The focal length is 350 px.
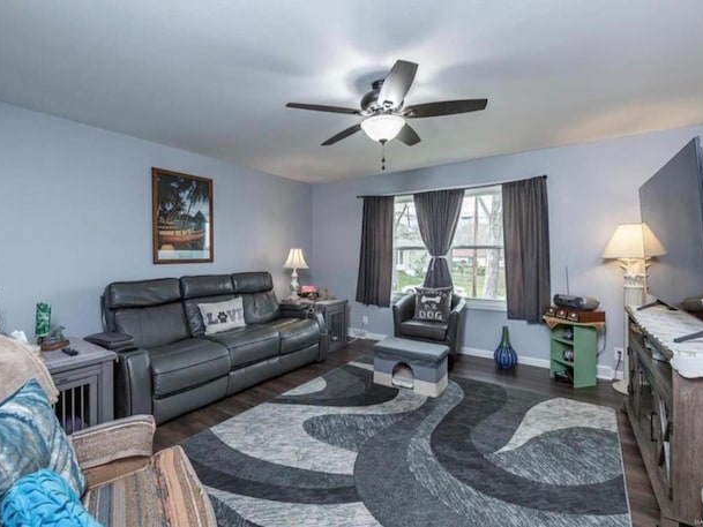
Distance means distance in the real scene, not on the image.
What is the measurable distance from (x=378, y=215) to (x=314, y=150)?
1465 mm

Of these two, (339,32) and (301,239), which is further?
(301,239)

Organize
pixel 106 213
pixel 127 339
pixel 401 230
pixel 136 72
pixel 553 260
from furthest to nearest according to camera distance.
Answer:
pixel 401 230, pixel 553 260, pixel 106 213, pixel 127 339, pixel 136 72

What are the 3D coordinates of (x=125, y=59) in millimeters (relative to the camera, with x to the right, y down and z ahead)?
(-1310, -1184, 2021)

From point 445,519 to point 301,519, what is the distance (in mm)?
684

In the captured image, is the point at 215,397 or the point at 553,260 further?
the point at 553,260

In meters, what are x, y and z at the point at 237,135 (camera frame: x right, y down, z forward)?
(-1.07, -1.21, 3.30)

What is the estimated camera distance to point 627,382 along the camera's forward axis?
3.07 metres

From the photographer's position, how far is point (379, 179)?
5.00 metres

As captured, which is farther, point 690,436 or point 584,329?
point 584,329

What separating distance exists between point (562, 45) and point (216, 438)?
10.4 feet

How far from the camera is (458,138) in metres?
3.42

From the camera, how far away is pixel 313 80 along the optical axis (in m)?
2.27

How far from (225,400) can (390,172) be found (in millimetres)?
3475

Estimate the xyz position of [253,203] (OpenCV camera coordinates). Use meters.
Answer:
(-1.29, -0.79, 4.61)

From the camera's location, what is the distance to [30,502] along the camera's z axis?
847mm

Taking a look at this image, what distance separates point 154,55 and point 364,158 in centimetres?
248

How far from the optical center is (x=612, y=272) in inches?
140

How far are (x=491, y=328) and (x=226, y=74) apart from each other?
3.73m

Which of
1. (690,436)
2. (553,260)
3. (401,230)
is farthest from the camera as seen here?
(401,230)

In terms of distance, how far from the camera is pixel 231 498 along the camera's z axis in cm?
181

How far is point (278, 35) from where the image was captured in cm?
181

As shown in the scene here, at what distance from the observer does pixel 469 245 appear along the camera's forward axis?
14.6 feet
